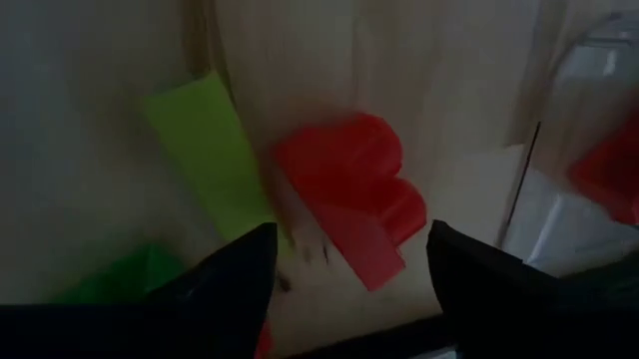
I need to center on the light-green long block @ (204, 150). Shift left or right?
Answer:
Left
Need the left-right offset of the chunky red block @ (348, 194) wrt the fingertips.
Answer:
2 millimetres to the left
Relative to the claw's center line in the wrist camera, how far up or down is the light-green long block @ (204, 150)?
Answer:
29 millimetres up
